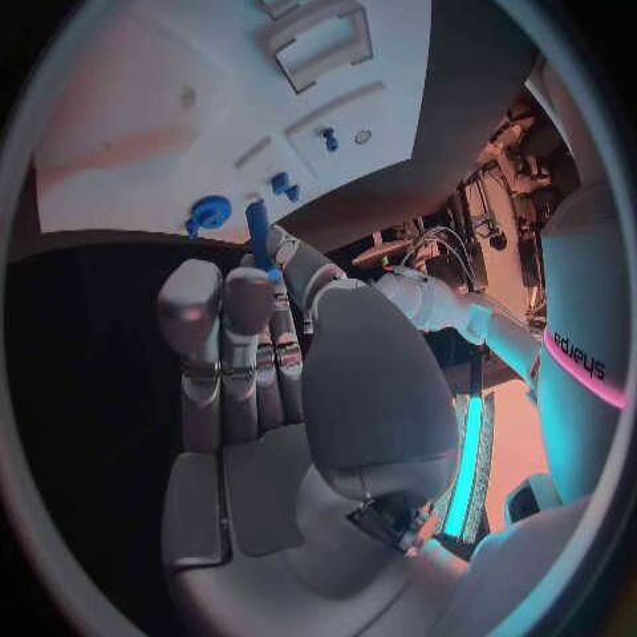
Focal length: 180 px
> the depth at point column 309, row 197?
About 30.2cm.
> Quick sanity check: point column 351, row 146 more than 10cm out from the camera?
Yes.
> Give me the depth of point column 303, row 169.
About 22.0cm.
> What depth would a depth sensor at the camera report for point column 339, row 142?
About 18.2cm.
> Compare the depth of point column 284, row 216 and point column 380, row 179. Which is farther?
Point column 284, row 216.
